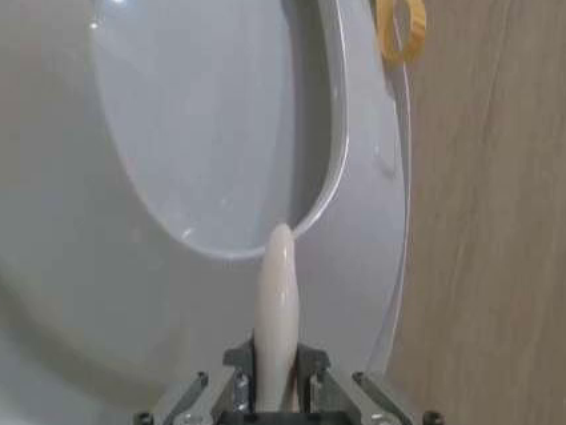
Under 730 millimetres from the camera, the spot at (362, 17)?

yes

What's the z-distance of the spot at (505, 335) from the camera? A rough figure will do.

573 millimetres

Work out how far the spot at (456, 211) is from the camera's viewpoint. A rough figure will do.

689 millimetres

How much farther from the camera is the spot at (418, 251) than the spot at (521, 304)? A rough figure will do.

140 millimetres

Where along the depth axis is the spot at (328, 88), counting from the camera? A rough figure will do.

369 millimetres

